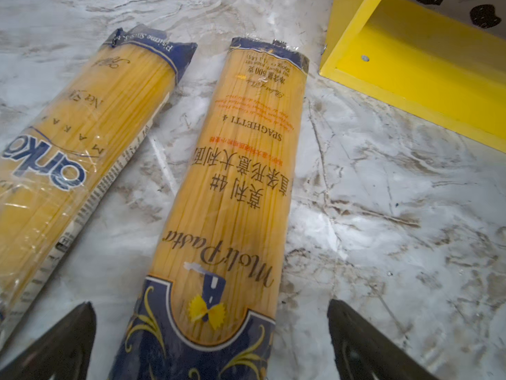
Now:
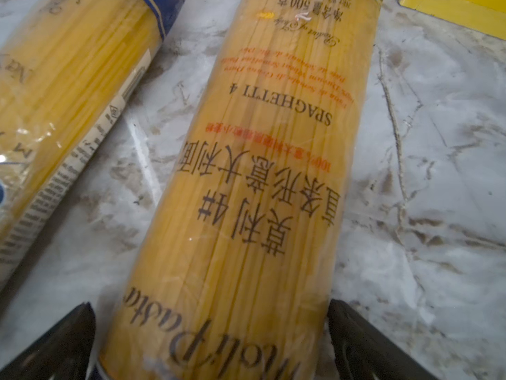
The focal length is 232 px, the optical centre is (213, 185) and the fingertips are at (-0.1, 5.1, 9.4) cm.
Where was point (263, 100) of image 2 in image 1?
[243, 125]
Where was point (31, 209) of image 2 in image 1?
[97, 188]
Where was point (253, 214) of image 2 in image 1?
[241, 186]
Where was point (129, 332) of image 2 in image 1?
[172, 254]
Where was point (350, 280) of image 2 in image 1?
[298, 235]
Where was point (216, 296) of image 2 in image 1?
[223, 228]
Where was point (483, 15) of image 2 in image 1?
[364, 85]
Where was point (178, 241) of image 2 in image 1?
[198, 201]
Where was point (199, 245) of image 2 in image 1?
[212, 202]
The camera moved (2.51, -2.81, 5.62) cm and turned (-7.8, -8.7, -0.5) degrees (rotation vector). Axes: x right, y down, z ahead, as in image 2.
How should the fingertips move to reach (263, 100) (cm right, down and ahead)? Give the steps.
Match in image 1: (243, 125)
Lens distortion: small
Without the rotation = (243, 125) rotated by (7.8, 8.7, 0.5) degrees = (283, 88)
Parallax in x = 283 - 263 = 20 px
Pixels from centre = 283 - 213 = 70 px
Depth = (focal length * move right - pixels from centre * move ahead) / parallax = (232 * 2.51 - 70 * 5.62) / 20 = (582.32 - 393.4) / 20 = 188.92 / 20 = 9.4 cm
Right of the camera ~ 2.0 cm
Down from the camera ~ -3.2 cm
Offset = (right, down, depth) - fingertips = (2.0, -3.2, 9.4) - (-0.1, 5.1, 9.4) = (2.1, -8.3, 0.0) cm
Between the fingers? no
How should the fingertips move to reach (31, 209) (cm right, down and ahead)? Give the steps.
Match in image 1: (97, 188)
Lens distortion: small
Without the rotation = (97, 188) rotated by (7.8, 8.7, 0.5) degrees = (138, 156)
Parallax in x = 138 - 31 = 107 px
Pixels from centre = 138 - 213 = -75 px
Depth = (focal length * move right - pixels from centre * move ahead) / parallax = (232 * 2.51 - (-75) * 5.62) / 107 = (582.32 - (-421.5)) / 107 = 1003.82 / 107 = 9.4 cm
Right of the camera = (x - centre x) * depth / focal length = (31 - 213) * 9.4 / 232 = -7.4 cm
Down from the camera = (y - centre y) * depth / focal length = (209 - 185) * 9.4 / 232 = 1.0 cm
Offset = (right, down, depth) - fingertips = (-7.4, 1.0, 9.4) - (-0.1, 5.1, 9.4) = (-7.3, -4.1, 0.0) cm
Between the fingers? no
